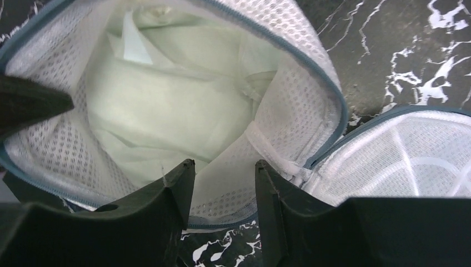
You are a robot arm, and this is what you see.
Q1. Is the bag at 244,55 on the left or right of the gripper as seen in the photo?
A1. To grasp the bag at 244,55, the jaws have to slide right.

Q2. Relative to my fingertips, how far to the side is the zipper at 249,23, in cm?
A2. The sideways correction needed to align the end effector with the zipper at 249,23 is 1.4 centimetres right.

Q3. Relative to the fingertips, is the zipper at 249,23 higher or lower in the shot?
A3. In the shot, the zipper at 249,23 appears higher than the fingertips.

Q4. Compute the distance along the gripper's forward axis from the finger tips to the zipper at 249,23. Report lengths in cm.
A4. The zipper at 249,23 lies ahead of the gripper tips, along the gripper axis, by 2.5 centimetres.

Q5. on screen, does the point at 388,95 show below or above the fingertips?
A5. In the camera image, the point at 388,95 is above the fingertips.

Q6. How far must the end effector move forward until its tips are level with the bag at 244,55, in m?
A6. The remaining forward travel before the fingers are even with the bag at 244,55 is 0.059 metres.

